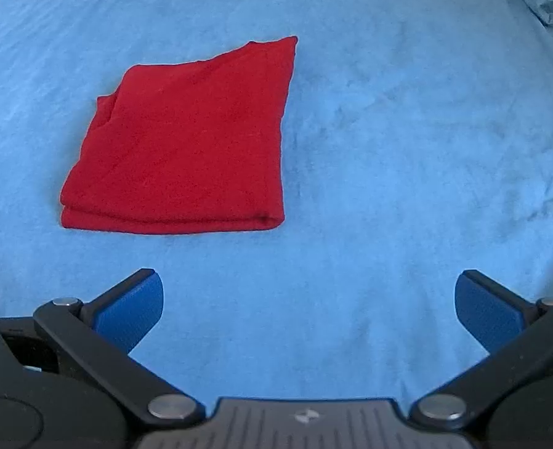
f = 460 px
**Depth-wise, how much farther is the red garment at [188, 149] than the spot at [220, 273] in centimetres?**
9.2 centimetres

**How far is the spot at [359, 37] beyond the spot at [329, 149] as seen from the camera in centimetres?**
14.3 centimetres

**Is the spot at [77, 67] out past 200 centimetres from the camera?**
no

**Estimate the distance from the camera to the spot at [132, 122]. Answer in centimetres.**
53.0 centimetres

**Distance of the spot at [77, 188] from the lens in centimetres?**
46.7 centimetres

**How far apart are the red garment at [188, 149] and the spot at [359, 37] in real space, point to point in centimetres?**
32.1 centimetres

